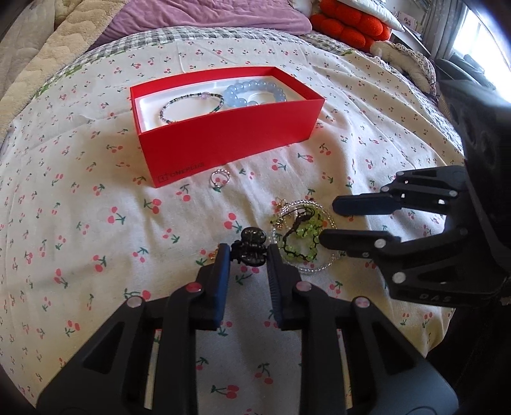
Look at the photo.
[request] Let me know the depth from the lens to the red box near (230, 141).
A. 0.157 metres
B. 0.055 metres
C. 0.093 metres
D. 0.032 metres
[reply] A
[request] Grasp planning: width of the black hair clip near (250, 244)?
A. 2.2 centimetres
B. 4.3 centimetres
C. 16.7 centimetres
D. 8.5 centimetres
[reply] A
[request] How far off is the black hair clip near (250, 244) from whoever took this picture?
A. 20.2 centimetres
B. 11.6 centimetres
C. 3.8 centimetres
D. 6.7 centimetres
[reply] B
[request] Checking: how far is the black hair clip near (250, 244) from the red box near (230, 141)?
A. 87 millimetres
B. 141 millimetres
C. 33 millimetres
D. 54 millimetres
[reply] A
